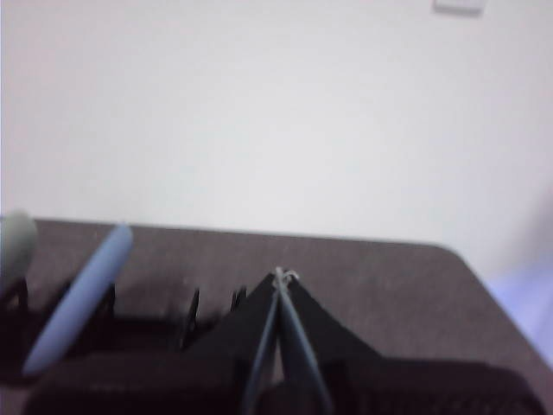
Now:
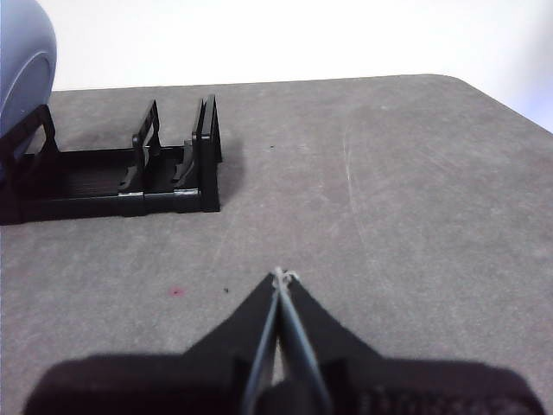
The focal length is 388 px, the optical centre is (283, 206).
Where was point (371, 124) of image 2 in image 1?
[374, 307]
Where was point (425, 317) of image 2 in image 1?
out of view
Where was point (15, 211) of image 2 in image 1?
hidden
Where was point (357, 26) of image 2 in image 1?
[373, 202]
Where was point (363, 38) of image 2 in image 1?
[377, 211]
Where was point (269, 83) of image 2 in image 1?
[293, 236]
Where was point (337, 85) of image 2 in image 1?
[351, 247]
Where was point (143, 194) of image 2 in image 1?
hidden
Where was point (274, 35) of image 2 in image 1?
[302, 201]
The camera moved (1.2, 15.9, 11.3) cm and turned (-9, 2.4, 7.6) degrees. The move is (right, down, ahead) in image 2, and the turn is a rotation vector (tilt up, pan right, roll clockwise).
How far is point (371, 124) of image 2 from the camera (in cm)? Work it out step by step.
Same point in image 1: (374, 307)
Lens distortion: small
Corrected for the turn = (374, 307) rotated by (9, -2.4, -7.6) degrees = (363, 232)
Parallax in y = 232 − 124 = 108 px
Pixels from centre = 232 − 206 = 26 px
Depth = (focal length × move down − pixels from centre × move ahead) ÷ parallax = (388 × 15.9 − 26 × 11.3) ÷ 108 = (6169.2 − 293.8) ÷ 108 = 5875.4 ÷ 108 = 54.4 cm
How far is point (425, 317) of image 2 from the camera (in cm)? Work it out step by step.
Same point in image 1: out of view, so can't triangulate
Estimated depth ≈ 26.6 cm
